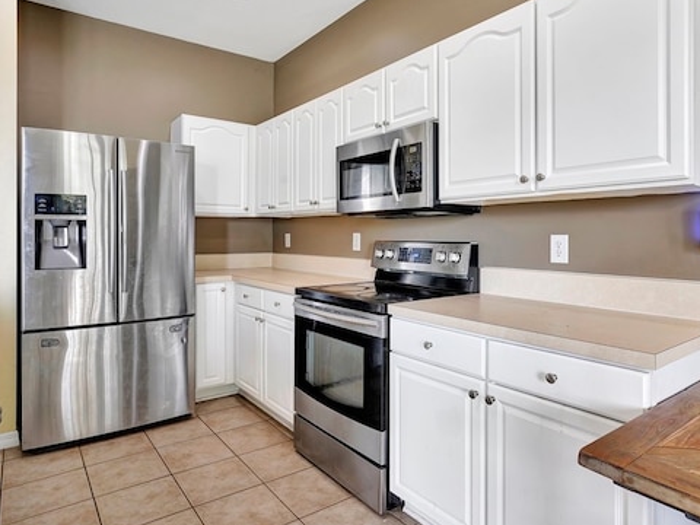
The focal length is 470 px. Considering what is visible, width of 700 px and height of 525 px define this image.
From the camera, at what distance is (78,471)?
2.49 m

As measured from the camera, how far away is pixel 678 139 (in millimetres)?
1350

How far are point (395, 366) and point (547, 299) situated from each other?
72 cm

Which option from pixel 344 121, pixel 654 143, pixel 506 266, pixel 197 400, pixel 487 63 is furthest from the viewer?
pixel 197 400

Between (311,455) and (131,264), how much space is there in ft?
5.05

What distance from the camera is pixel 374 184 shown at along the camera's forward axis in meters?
2.47

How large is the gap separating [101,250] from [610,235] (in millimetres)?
2639

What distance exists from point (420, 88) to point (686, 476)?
1841 mm

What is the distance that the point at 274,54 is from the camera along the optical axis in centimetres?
405

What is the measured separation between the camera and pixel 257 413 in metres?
3.26

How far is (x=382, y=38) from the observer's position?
297cm

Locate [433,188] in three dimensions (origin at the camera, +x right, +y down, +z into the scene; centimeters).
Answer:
(39, -34, 214)

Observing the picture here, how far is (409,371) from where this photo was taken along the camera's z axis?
1899 millimetres

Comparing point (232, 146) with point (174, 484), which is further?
point (232, 146)

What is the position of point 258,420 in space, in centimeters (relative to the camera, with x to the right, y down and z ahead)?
(-60, 104, 313)

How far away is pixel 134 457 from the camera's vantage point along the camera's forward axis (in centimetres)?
265

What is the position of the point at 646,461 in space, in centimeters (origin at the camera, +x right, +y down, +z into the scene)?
(56, 37, 88)

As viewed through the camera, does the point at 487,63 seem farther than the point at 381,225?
No

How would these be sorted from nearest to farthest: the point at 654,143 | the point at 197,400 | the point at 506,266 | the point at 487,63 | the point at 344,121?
the point at 654,143
the point at 487,63
the point at 506,266
the point at 344,121
the point at 197,400

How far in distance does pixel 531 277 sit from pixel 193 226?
6.92ft

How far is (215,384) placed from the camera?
134 inches

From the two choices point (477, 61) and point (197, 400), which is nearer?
point (477, 61)

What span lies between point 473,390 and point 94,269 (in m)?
2.25
